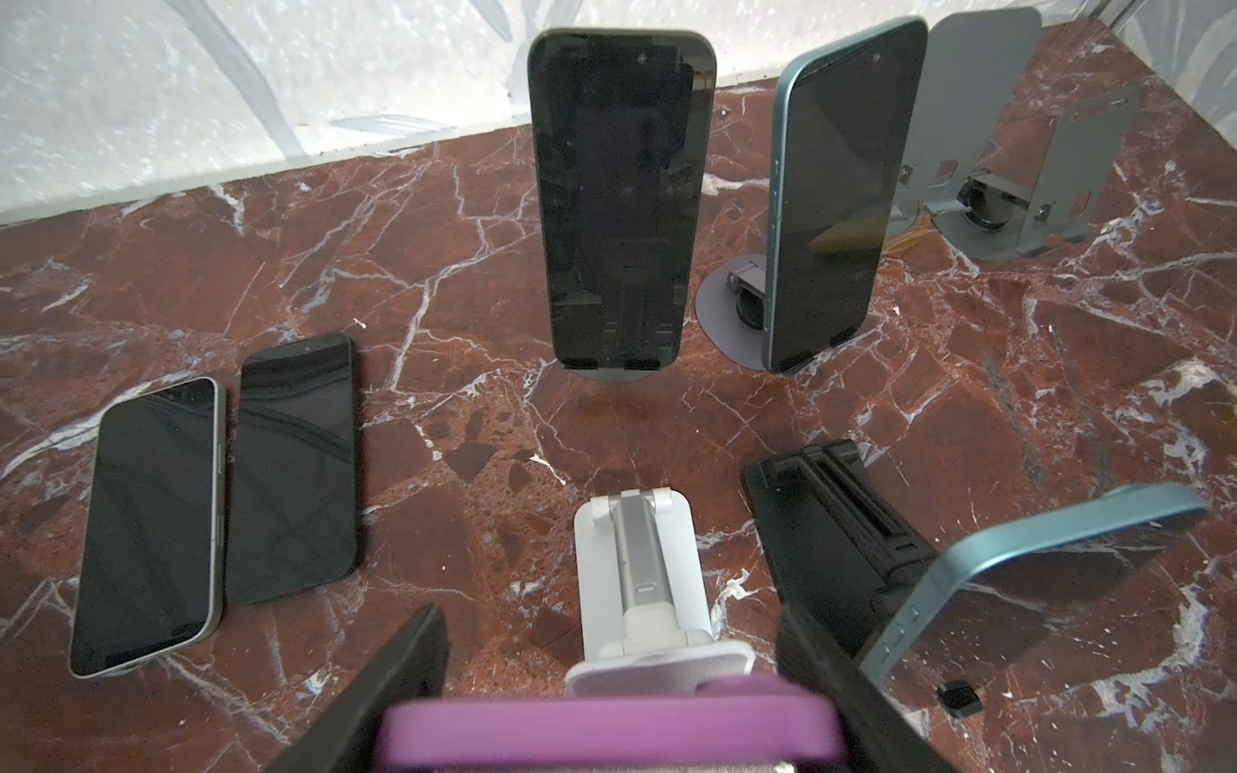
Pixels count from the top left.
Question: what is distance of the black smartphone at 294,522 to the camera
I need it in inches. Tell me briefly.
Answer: I'd estimate 9.8 inches.

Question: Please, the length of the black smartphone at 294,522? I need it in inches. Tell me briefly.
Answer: It's about 5.7 inches long.

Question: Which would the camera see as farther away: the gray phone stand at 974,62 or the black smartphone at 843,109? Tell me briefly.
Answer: That would be the gray phone stand.

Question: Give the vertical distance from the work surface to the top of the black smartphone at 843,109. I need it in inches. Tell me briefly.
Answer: Its top is 6.3 inches up.

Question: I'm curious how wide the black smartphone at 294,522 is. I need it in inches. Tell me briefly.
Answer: About 2.9 inches, judging by the image.

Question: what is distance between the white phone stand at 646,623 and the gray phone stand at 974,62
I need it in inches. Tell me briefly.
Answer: My estimate is 12.5 inches.

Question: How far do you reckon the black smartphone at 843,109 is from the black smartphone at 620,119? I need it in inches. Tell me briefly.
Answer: Roughly 3.5 inches in a straight line.

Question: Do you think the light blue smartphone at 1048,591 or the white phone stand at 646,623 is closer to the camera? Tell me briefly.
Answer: Going with the light blue smartphone.

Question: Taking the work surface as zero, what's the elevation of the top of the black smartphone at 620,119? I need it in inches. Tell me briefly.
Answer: Its top is 6.4 inches up.

